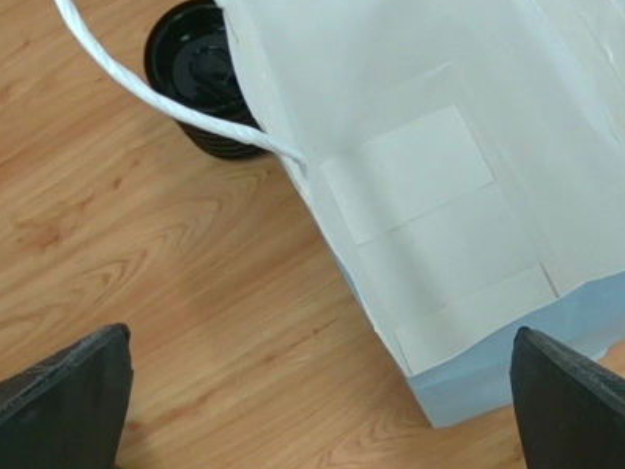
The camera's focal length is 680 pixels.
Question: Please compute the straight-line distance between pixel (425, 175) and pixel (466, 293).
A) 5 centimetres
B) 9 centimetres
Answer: B

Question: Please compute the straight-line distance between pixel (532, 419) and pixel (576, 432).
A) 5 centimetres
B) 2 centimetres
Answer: B

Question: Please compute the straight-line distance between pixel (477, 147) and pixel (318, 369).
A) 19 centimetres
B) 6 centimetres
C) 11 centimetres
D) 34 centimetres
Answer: A

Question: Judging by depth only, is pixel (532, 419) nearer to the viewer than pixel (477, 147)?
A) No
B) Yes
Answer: B

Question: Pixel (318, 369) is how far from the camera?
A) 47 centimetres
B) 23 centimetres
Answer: A

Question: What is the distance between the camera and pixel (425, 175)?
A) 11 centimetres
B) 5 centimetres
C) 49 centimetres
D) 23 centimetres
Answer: C

